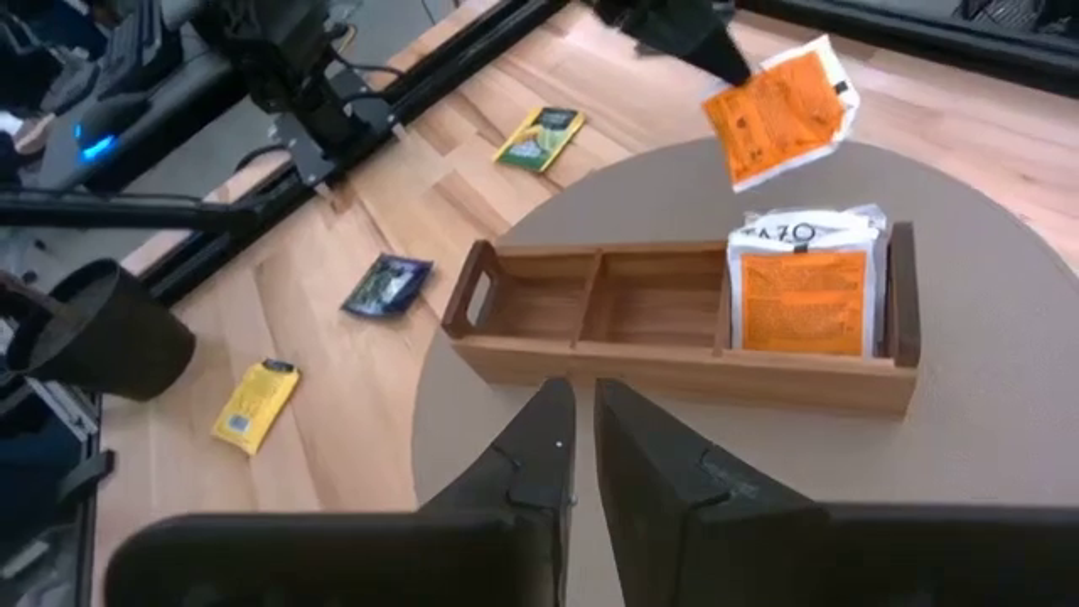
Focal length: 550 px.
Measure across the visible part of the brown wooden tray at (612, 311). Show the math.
Actual size: about 8.6 cm
Edge pixels: (678, 243), (684, 394)
Apparent size = sqrt((684 - 678)^2 + (394 - 243)^2) = 151 px
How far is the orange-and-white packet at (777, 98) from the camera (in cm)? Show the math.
Actual size: about 6.3 cm
Edge pixels: (762, 63), (804, 162)
Apparent size = sqrt((804 - 762)^2 + (162 - 63)^2) = 108 px
Distance = focal length * actual size / apparent size = 550 * 6.3 / 108 = 32.1 cm
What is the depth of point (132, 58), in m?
0.914
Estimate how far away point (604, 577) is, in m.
0.275
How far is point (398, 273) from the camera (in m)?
0.464
